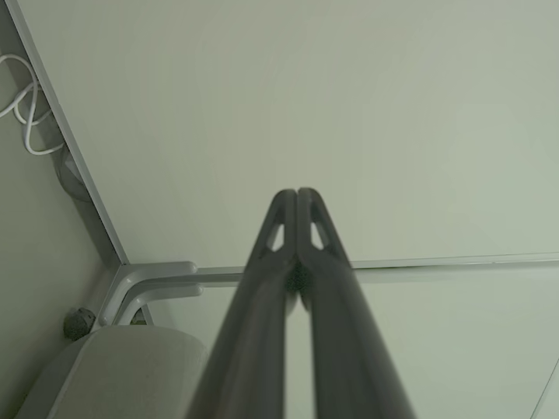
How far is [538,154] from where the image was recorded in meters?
0.716

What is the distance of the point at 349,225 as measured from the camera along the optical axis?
0.860 metres

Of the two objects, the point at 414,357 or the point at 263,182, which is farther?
the point at 414,357

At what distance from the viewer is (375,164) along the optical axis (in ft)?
2.499

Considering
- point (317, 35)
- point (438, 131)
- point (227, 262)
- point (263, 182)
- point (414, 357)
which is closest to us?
point (317, 35)

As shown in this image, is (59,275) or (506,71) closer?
(506,71)

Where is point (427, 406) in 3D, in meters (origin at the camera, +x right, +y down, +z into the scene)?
(0.494, 0.652, 1.277)

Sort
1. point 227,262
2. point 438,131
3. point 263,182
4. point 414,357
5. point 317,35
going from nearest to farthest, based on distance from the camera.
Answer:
point 317,35 < point 438,131 < point 263,182 < point 227,262 < point 414,357

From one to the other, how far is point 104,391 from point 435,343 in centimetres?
85.3

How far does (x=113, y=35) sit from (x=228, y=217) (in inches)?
16.83

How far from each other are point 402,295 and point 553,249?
0.375 meters

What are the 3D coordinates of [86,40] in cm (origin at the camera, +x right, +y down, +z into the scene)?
(-33.1, -29.2, 64.6)

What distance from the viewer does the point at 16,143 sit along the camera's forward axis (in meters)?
0.727

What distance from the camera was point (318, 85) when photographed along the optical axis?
669 millimetres

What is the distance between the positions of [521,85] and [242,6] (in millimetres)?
509

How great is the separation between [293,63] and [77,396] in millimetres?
651

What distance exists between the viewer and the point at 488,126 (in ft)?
2.258

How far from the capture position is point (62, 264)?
2.806 ft

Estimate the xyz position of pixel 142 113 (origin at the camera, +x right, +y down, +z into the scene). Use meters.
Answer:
(-0.259, -0.183, 0.727)

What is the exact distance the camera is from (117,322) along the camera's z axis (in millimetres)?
968

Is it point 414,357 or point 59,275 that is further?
point 414,357

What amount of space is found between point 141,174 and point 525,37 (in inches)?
30.39

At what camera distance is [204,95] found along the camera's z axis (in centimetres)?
69.4
